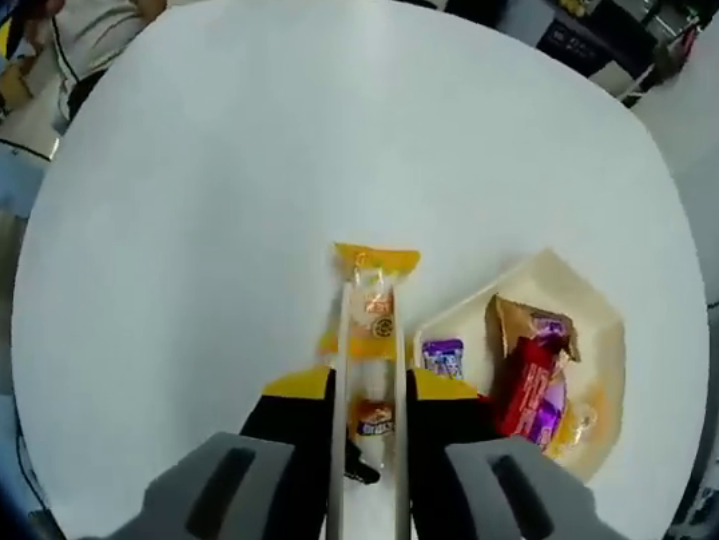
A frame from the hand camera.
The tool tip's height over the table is 33 mm.
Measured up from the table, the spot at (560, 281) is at 25 mm.
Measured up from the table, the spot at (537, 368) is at 35 mm.
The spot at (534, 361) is 34 mm above the table.
